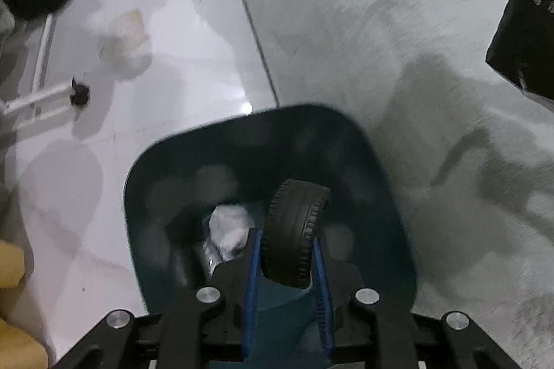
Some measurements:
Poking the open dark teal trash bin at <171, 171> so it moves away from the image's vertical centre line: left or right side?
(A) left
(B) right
B
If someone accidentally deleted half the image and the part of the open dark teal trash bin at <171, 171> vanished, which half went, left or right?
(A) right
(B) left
B
